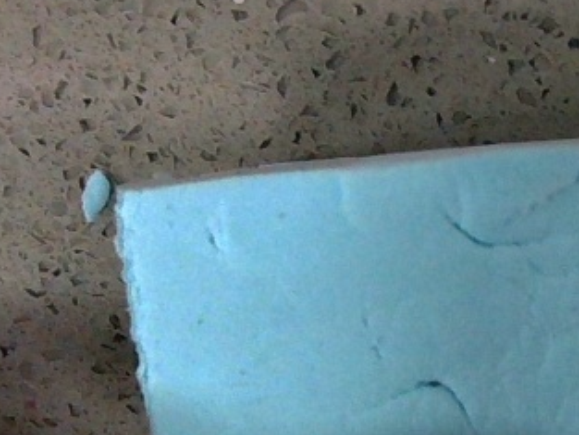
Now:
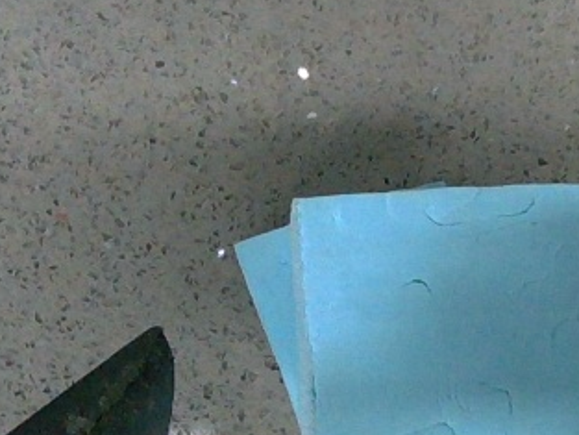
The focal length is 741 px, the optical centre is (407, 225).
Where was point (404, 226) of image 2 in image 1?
moved
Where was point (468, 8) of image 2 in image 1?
out of view
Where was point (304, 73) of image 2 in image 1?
out of view
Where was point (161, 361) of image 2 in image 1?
on the gripper
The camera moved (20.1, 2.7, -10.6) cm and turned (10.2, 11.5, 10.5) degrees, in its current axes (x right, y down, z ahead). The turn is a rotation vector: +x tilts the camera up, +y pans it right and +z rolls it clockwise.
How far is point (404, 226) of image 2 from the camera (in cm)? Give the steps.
Same point in image 1: it moved, so can't triangulate
Depth by eye ~ 14.4 cm
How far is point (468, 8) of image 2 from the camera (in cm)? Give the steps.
Same point in image 1: out of view, so can't triangulate
Depth by eye ~ 27.4 cm
